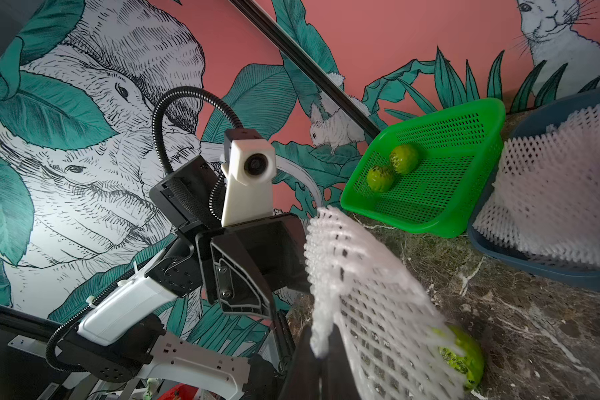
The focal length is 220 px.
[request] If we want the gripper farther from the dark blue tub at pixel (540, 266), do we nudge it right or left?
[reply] left
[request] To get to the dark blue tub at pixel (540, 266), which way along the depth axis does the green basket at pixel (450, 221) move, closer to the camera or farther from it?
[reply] closer
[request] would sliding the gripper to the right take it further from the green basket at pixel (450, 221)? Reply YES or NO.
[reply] NO
